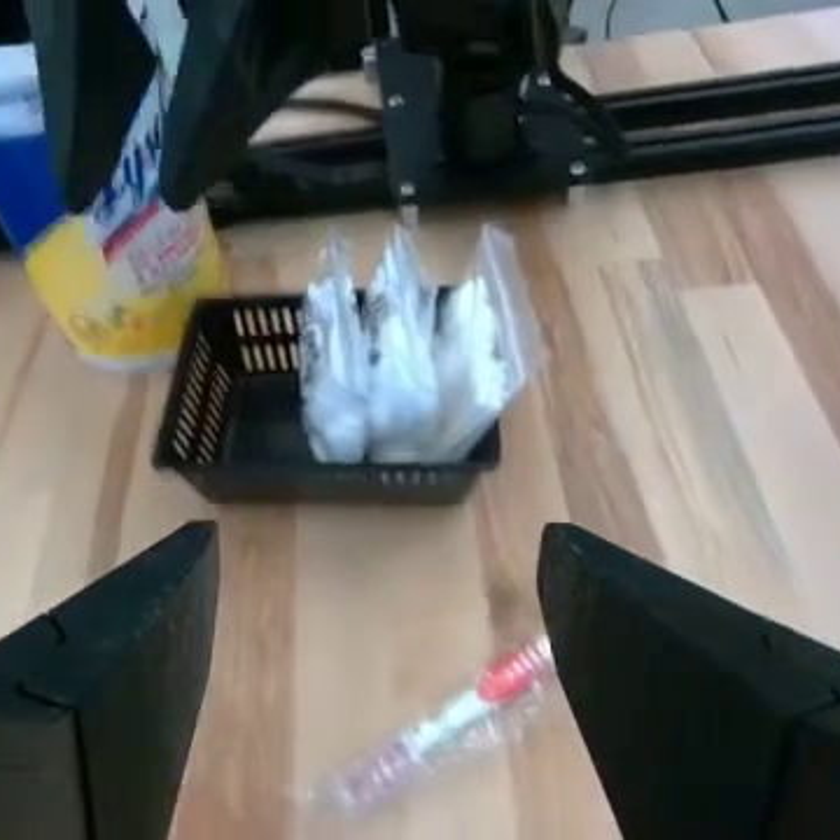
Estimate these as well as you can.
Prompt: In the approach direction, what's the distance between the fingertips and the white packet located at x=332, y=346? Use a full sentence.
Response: The forward distance from the fingertips along the tool axis to the white packet located at x=332, y=346 is 23.8 cm.

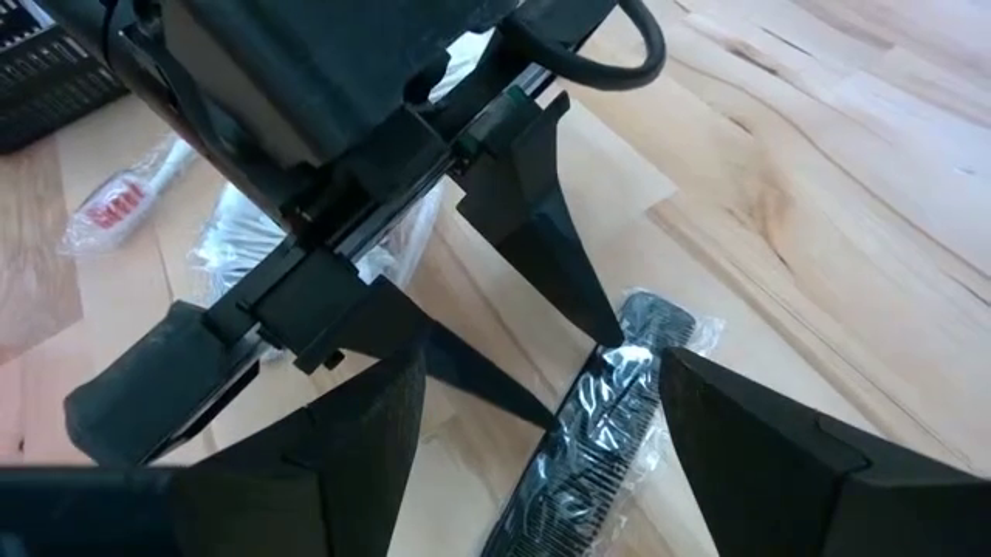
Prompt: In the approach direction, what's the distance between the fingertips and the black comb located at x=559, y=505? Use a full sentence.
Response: The forward distance from the fingertips along the tool axis to the black comb located at x=559, y=505 is 3.3 cm.

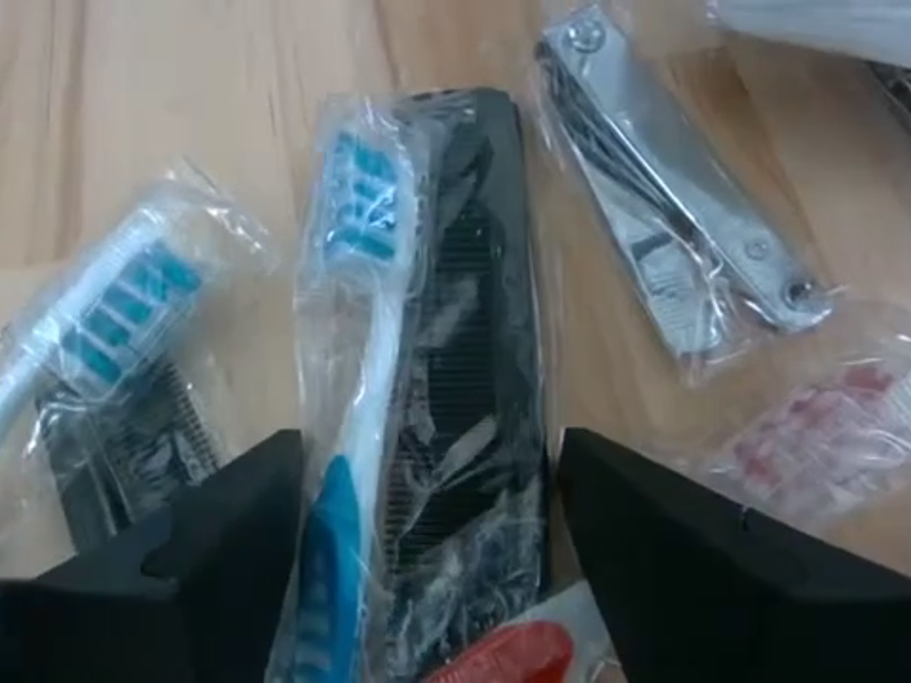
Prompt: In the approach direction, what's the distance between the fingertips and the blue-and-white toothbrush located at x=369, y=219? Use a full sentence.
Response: The forward distance from the fingertips along the tool axis to the blue-and-white toothbrush located at x=369, y=219 is 1.6 cm.

